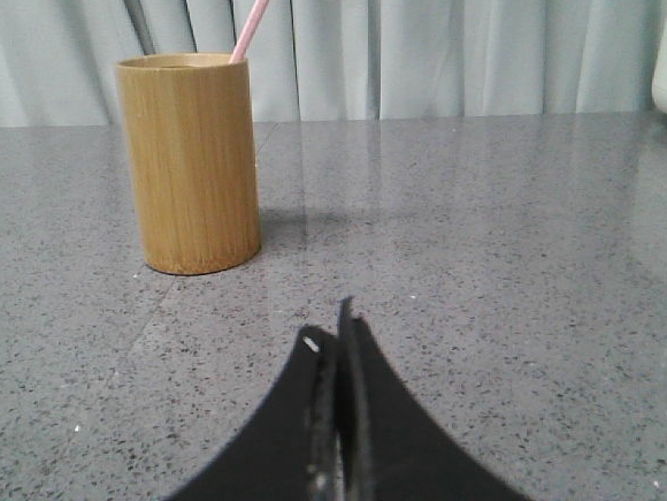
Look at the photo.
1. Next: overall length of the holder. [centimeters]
15.0 cm
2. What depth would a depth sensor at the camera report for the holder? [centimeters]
33.9 cm
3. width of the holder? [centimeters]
7.7 cm
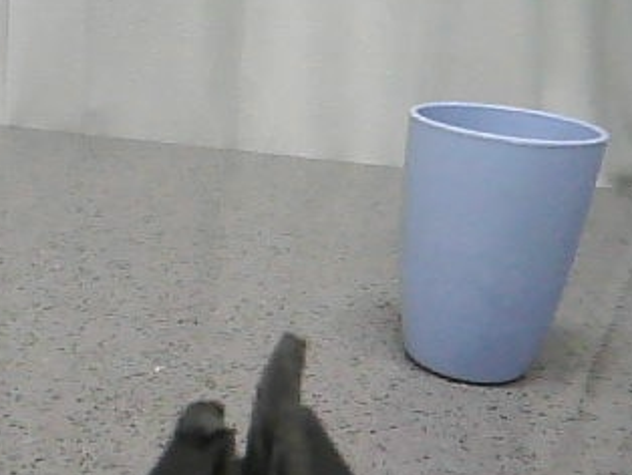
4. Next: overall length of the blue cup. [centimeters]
12.3 cm
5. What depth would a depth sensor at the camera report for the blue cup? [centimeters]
37.8 cm
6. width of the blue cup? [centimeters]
6.9 cm
